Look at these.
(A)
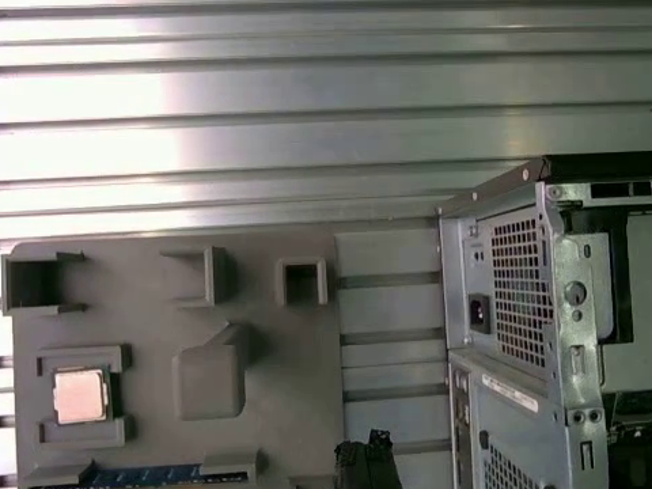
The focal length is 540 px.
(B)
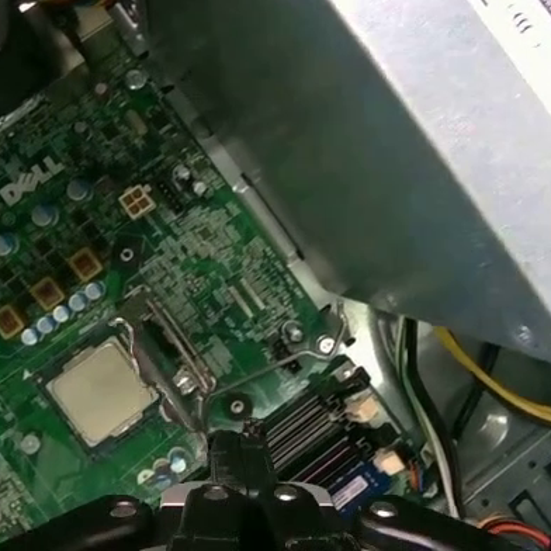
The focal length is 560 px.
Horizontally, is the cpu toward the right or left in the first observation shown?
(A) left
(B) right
A
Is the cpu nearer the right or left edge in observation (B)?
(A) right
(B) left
B
